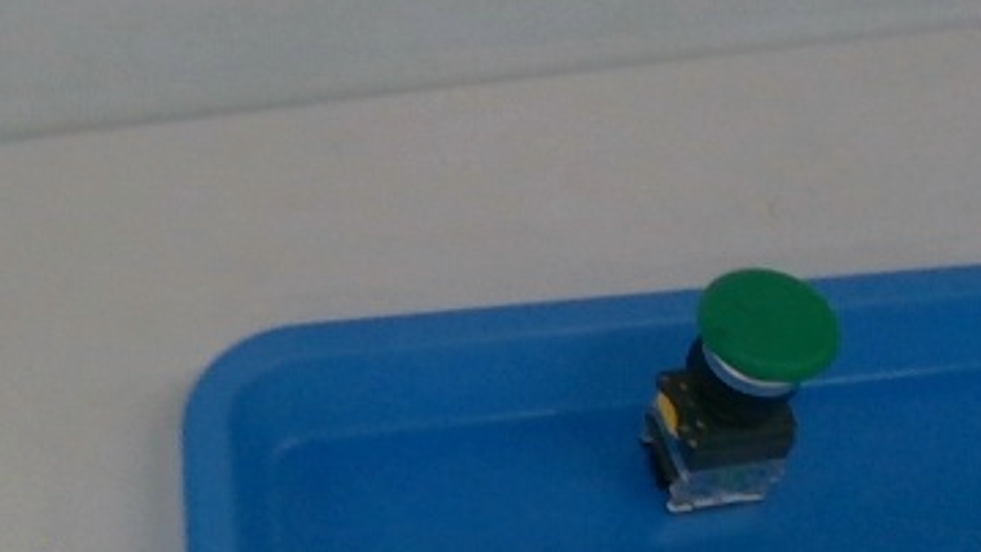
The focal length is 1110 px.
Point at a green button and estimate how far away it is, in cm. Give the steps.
Pixel: (771, 323)
Edges: (698, 325), (837, 325)
Size in pixels = 837 - 698 = 139 px
True size ≈ 3.8 cm
Distance from the camera = focal length * true size / size in pixels = 1110 * 3.8 / 139 = 30.3 cm
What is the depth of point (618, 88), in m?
0.488
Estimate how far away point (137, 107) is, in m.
0.465
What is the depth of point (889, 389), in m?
0.381
